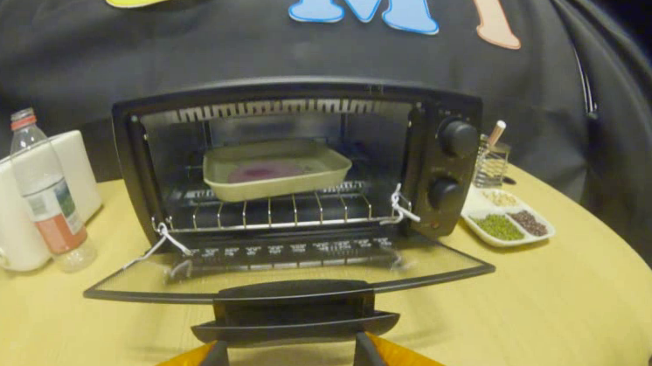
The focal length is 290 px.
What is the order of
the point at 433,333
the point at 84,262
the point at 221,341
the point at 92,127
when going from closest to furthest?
the point at 221,341, the point at 433,333, the point at 84,262, the point at 92,127

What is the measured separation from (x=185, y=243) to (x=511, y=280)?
383mm

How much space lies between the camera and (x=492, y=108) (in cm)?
66.7

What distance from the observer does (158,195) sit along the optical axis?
0.253m

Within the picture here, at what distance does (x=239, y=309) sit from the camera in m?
0.135

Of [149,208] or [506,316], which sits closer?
[506,316]

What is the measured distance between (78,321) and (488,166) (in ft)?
2.269

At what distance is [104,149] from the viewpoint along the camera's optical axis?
1.618 feet

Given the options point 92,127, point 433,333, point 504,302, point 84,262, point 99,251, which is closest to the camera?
point 433,333

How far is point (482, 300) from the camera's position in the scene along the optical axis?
0.231 m

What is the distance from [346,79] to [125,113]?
20.1 centimetres

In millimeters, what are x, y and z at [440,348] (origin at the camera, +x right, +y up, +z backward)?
(104, -148, -181)

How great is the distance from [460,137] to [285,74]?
410 mm

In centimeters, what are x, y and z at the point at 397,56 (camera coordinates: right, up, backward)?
(17.1, 33.0, -56.7)

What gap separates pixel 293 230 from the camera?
30.3 cm

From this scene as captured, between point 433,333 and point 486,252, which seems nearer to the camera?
point 433,333

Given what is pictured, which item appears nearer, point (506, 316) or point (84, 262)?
point (506, 316)

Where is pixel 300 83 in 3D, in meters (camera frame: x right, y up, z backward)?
(-0.019, 0.096, -0.223)

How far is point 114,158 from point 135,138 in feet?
1.403

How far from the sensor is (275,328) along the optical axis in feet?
0.406

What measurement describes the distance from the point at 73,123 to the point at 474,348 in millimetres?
815

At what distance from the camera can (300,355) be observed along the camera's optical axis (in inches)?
6.88

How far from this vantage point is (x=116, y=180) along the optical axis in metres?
0.535
